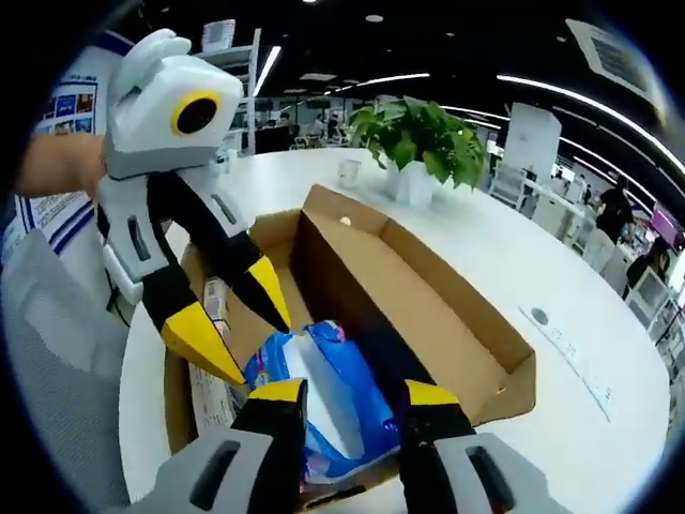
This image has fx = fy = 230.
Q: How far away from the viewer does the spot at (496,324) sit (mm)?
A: Roughly 216 millimeters.
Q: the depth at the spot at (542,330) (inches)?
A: 10 inches.
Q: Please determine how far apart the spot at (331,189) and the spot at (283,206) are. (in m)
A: Somewhere around 0.19 meters.
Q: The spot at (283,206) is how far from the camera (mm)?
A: It's roughly 522 millimeters from the lens.
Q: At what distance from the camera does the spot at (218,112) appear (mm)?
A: 78 millimeters or so.
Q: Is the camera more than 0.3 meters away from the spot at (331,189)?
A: yes
